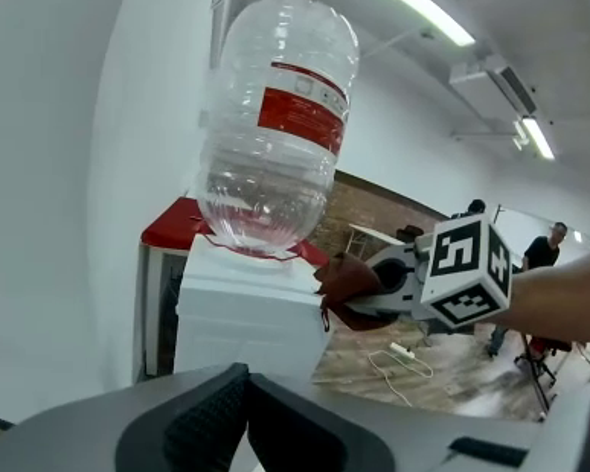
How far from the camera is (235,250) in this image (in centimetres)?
40.0

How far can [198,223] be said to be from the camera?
3.355ft

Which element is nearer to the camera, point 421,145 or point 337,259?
point 337,259

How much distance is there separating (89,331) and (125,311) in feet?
0.803

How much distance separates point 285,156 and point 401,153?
378.4 centimetres

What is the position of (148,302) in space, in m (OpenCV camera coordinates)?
(-0.568, 0.254, 0.757)

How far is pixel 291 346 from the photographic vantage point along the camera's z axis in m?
0.374

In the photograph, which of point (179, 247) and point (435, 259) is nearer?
point (435, 259)

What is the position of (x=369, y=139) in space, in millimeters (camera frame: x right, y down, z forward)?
(1085, -1378, 3261)

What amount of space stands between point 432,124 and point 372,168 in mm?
1459

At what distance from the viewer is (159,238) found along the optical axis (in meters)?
0.701

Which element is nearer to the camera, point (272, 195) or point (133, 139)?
point (272, 195)

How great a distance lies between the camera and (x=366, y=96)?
3.078m

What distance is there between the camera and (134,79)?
0.370 m

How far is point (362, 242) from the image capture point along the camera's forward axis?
11.792 ft

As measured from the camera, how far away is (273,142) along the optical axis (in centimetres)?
31.4

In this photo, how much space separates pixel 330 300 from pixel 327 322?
9.7 cm
